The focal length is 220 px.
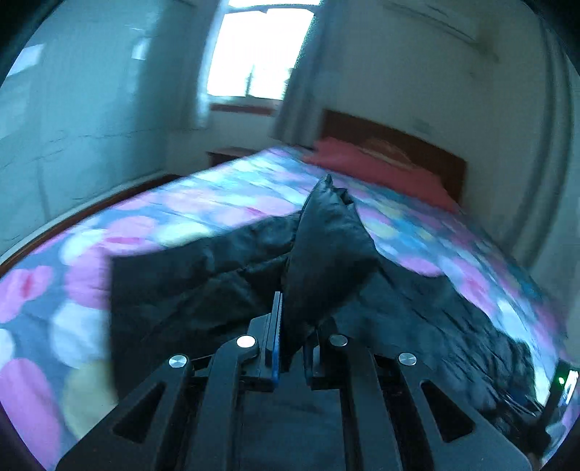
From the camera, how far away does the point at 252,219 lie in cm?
49.6

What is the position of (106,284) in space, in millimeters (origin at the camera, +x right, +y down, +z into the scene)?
(-260, 59, 226)

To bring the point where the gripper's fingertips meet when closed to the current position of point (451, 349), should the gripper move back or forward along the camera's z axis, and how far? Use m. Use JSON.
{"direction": "forward", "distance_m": 0.102}

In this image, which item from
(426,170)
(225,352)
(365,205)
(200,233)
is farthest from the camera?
(426,170)

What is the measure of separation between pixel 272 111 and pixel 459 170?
159.2 centimetres

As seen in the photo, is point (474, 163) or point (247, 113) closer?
point (474, 163)

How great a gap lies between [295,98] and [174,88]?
1.304 metres

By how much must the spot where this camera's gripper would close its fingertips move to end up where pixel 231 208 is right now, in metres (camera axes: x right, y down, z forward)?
(-0.146, -0.118, 0.394)

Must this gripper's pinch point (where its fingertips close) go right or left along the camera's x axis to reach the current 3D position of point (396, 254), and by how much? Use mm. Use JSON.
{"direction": "right", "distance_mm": 252}

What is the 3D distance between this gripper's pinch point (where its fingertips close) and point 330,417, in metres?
0.130

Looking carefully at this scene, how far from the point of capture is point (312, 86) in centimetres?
130.0

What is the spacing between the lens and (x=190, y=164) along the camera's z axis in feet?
6.493

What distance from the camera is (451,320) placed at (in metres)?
0.284

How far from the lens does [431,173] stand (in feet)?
4.291

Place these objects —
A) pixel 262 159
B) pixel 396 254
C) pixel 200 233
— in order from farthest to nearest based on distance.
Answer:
pixel 262 159, pixel 396 254, pixel 200 233

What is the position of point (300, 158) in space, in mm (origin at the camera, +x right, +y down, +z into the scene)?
(54, -510, 1279)

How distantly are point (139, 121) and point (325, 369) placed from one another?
2277 mm

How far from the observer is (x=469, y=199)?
1236 millimetres

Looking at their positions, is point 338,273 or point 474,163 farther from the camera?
point 474,163

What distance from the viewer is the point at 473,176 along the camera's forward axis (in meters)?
1.190

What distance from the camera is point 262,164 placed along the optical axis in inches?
39.44

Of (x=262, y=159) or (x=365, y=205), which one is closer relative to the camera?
(x=365, y=205)

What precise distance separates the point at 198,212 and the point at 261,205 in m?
0.170

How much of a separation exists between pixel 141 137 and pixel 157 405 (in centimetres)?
228.9

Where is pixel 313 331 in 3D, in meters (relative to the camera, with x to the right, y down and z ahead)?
(0.008, 0.034, 0.081)

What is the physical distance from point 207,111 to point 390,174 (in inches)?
64.07

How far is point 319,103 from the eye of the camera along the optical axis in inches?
53.61
